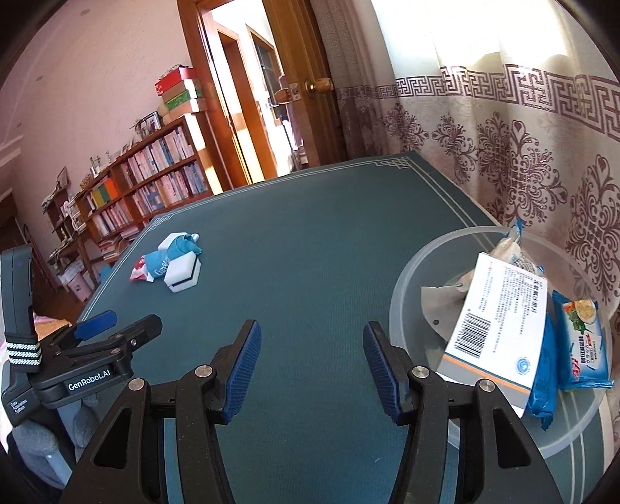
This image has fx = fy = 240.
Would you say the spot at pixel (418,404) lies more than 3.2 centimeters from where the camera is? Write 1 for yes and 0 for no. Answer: 1
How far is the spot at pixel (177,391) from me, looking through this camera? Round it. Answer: about 6 centimeters
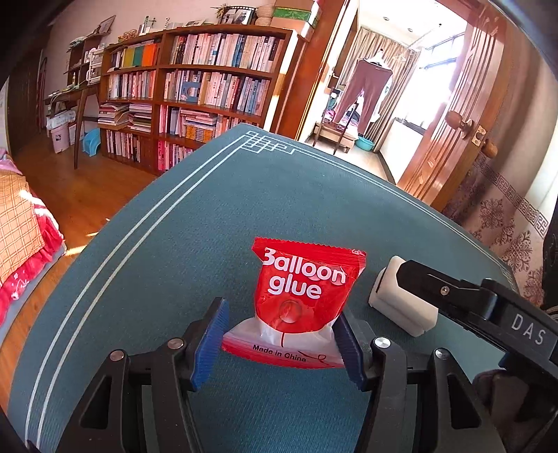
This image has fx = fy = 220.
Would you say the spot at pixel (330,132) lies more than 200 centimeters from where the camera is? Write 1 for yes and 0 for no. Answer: 1
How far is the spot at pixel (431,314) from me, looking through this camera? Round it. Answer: about 14 centimeters
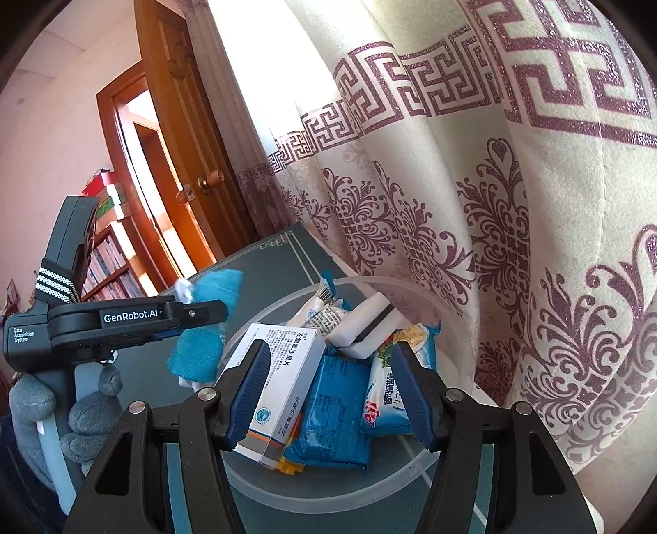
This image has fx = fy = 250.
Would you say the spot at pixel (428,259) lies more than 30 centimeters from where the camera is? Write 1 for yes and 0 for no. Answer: 0
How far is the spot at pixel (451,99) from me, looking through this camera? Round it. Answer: about 12 centimeters
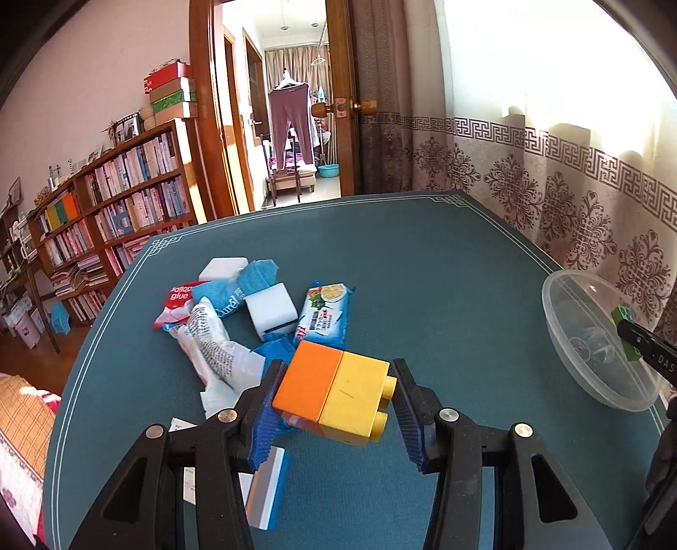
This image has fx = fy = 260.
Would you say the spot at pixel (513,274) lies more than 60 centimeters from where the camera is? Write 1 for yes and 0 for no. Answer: 0
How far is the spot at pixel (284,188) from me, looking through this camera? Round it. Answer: about 323 centimeters
